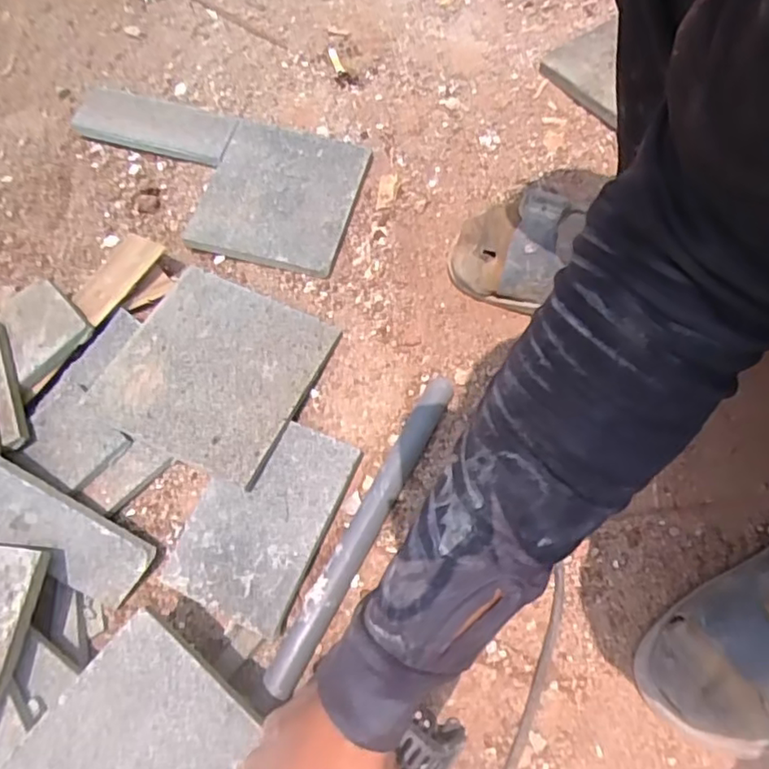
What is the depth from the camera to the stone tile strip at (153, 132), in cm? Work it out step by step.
Edges: (77, 109), (227, 143)
Actual size across the view: about 15.3 cm
Size in the image = sqrt((227 - 77)^2 + (143 - 109)^2) = 154 px
Focal length: about 610 px
Distance = focal length * actual size / size in the image = 610 * 15.3 / 154 = 60.6 cm
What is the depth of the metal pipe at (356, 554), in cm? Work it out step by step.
Edges: (444, 378), (269, 698)
Actual size across the view: about 27.4 cm
Size in the image = sqrt((444 - 269)^2 + (698 - 378)^2) = 365 px
Distance = focal length * actual size / size in the image = 610 * 27.4 / 365 = 45.8 cm
